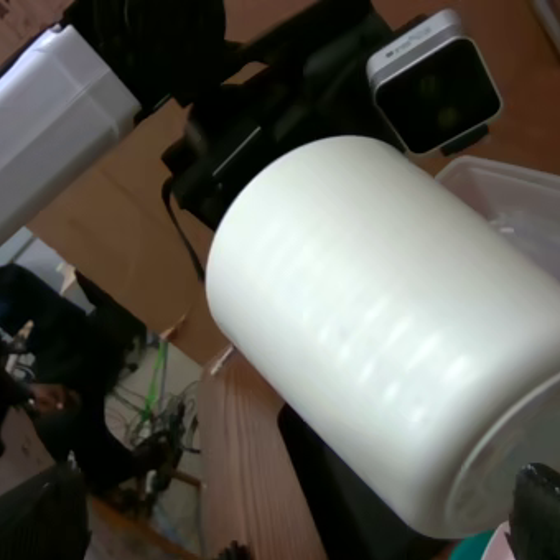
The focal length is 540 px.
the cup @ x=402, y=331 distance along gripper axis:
0.019 m.
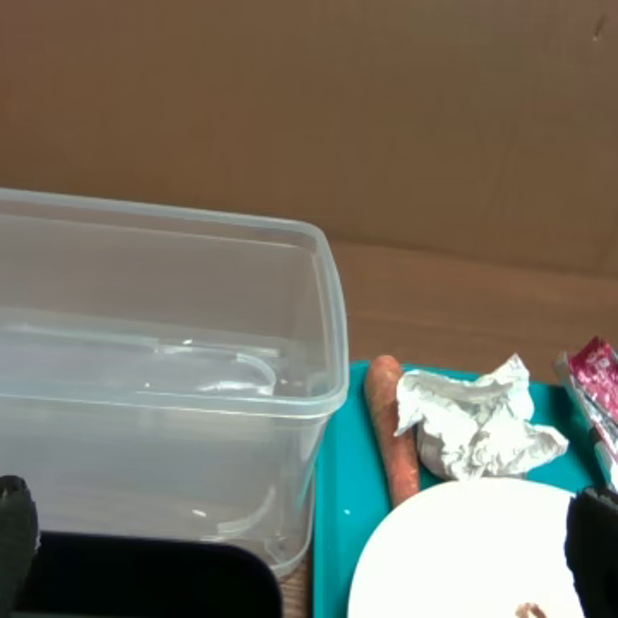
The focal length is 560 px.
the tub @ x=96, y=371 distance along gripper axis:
0.240 m.
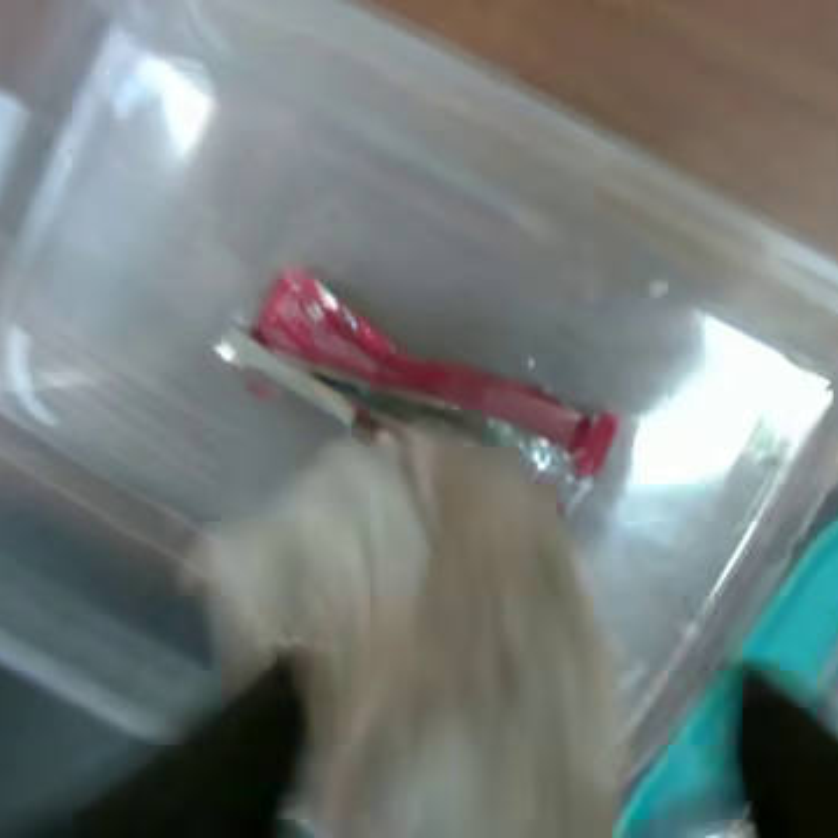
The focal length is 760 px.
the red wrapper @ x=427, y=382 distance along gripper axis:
0.186 m.
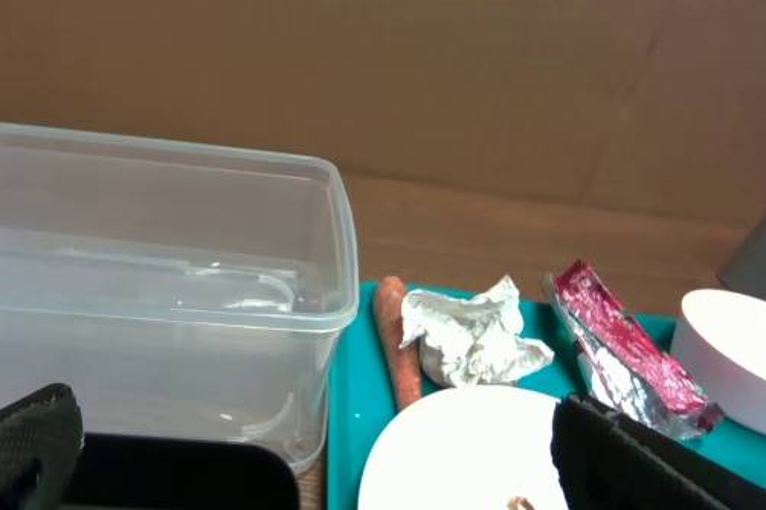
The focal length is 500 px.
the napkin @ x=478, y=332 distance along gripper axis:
0.185 m.
